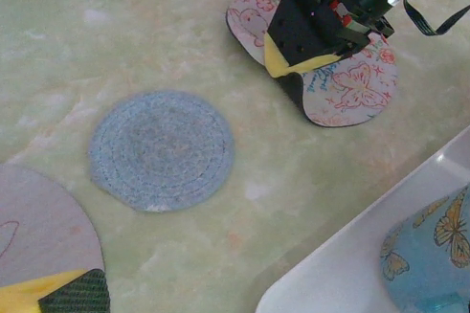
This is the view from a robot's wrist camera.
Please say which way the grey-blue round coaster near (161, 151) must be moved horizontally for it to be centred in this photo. right
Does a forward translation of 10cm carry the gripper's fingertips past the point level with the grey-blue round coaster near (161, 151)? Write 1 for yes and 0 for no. 0
